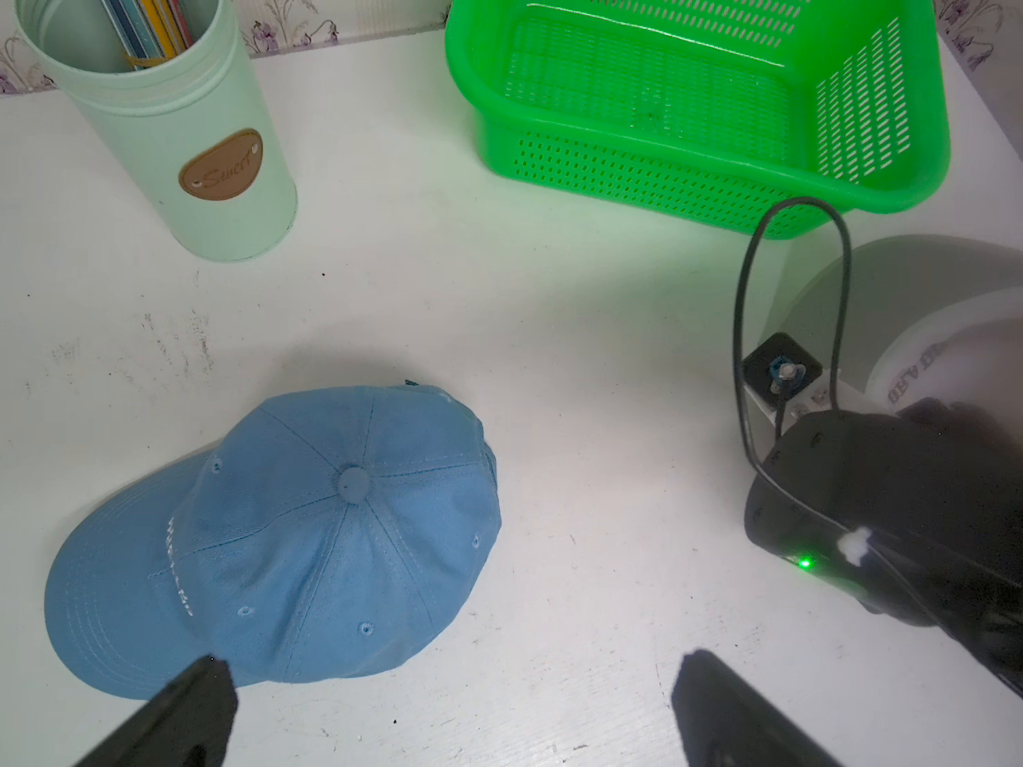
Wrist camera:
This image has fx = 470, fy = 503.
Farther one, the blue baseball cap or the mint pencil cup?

mint pencil cup

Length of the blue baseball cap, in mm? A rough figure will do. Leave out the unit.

274

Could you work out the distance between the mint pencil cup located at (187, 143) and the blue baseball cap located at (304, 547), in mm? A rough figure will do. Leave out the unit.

229

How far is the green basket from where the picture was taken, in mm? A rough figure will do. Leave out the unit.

360

